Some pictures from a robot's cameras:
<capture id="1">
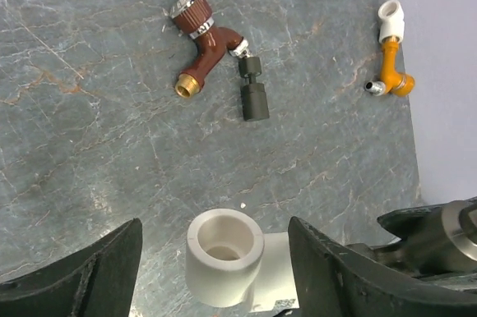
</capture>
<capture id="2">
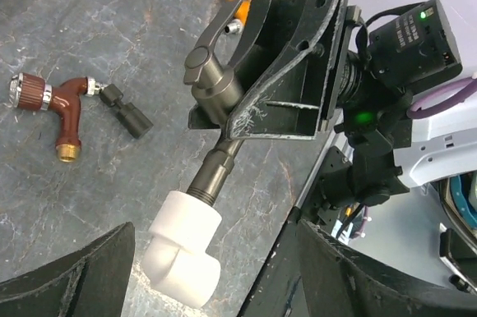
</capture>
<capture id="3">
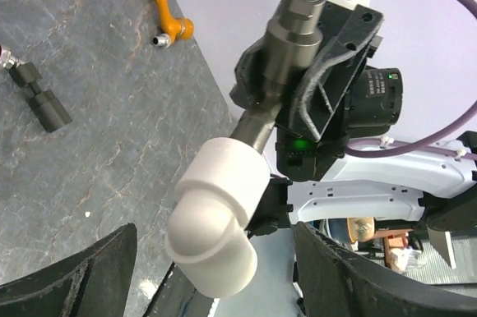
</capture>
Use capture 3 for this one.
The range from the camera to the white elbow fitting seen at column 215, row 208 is 5.1in.
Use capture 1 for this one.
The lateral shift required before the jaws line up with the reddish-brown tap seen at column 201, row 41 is 0.6in left.
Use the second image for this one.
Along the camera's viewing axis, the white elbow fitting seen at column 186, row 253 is 7.3in out.
